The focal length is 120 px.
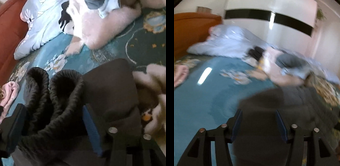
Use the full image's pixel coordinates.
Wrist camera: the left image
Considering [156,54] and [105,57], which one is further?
[105,57]

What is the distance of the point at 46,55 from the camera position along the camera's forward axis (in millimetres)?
646

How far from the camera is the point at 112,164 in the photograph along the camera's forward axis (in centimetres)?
5.5

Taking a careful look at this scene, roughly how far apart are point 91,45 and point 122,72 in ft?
0.538

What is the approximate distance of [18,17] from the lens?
1230 millimetres

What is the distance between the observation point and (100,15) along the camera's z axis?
353 millimetres

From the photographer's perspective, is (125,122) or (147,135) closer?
(147,135)

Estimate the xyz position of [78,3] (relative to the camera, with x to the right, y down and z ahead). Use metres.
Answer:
(-0.001, -0.304, 0.408)

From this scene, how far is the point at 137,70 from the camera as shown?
0.682ft

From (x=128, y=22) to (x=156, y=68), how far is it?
0.144 m

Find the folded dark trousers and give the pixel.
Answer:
[94,97]

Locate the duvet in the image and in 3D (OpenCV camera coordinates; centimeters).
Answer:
(45, 16), at (-28.1, -54.5, 87.5)

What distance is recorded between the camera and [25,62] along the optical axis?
0.932 meters

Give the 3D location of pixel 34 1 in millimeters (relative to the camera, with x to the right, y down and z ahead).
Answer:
(-419, -782, 939)

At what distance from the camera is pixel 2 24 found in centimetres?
108.0

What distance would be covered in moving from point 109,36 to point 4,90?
60.8cm

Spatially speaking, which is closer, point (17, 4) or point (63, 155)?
point (63, 155)

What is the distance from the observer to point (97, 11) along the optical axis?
1.227ft

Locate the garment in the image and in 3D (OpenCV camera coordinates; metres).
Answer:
(104, 89), at (0.033, 0.010, 0.186)

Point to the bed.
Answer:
(165, 40)

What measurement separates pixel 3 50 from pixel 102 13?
1143mm
